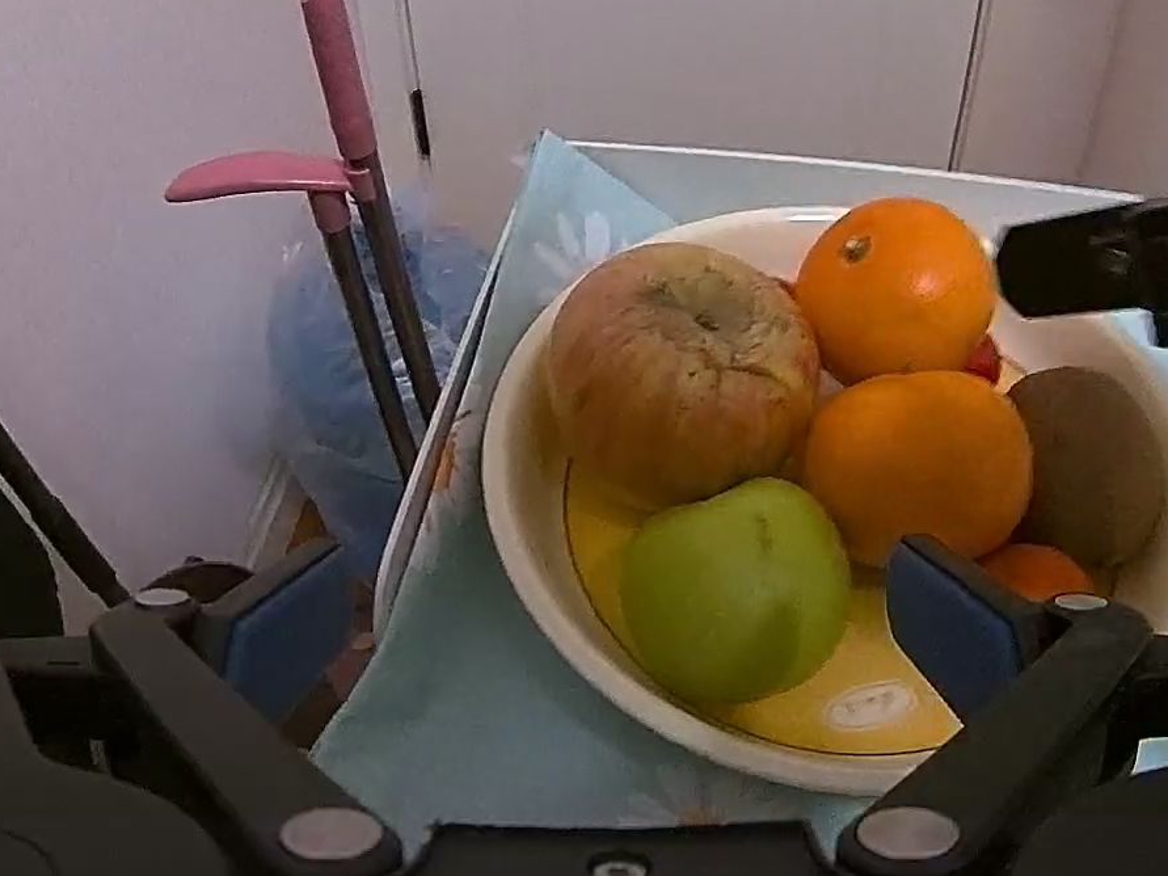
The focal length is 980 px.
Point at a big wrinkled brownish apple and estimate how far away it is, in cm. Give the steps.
Location: (681, 374)
Endpoints: (551, 411), (810, 326)
Size in pixels = sqrt((810 - 551)^2 + (411 - 326)^2) = 273 px
Real size: about 7.0 cm
Distance = focal length * real size / size in pixels = 980 * 7.0 / 273 = 25.1 cm
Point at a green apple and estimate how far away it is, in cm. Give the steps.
Location: (739, 590)
Endpoints: (622, 642), (846, 556)
Size in pixels = sqrt((846 - 622)^2 + (642 - 556)^2) = 240 px
Real size: about 5.4 cm
Distance = focal length * real size / size in pixels = 980 * 5.4 / 240 = 22.1 cm
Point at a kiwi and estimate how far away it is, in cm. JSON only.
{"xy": [1093, 466], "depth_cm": 23.8}
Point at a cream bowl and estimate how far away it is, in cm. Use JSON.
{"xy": [523, 459], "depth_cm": 26.0}
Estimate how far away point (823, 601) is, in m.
0.21
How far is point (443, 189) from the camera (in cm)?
148.2
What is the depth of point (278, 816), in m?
0.06
